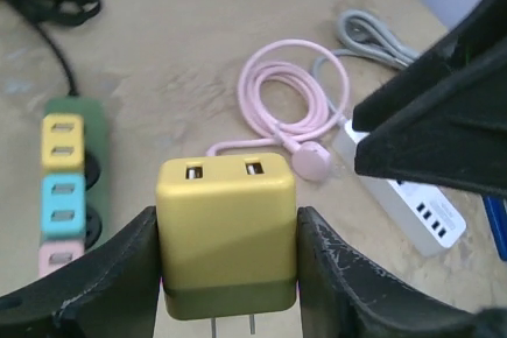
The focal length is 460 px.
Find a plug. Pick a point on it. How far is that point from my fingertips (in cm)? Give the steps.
Where the fingertips would meet: pixel (232, 217), depth: about 14.8 cm
Plug: pixel (224, 208), depth: about 12.4 cm
Forward = object depth - fingertip depth = 12.4 - 14.8 = -2.4 cm
Right of the fingertips: about -0.1 cm
Down from the fingertips: about -0.7 cm
Straight-line distance = sqrt(forward^2 + right^2 + down^2) = sqrt((-2.4)^2 + (-0.1)^2 + (-0.7)^2) = 2.5 cm
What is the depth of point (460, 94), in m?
0.149
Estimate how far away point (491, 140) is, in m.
0.151
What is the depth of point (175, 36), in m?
0.478
